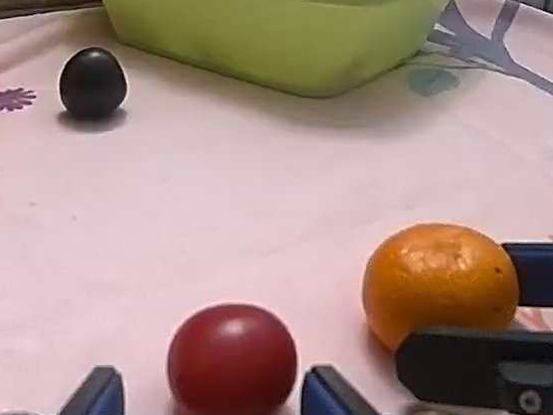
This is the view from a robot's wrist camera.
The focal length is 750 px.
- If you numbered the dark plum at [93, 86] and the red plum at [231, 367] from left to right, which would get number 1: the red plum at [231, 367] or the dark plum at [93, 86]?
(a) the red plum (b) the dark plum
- (b) the dark plum
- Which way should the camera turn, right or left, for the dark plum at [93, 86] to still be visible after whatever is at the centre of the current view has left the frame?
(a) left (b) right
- (a) left
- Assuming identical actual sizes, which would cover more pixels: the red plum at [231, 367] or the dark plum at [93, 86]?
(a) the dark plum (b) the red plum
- (b) the red plum
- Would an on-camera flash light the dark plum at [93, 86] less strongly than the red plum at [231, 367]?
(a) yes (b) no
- (a) yes
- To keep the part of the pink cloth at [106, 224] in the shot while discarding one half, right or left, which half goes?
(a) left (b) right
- (b) right
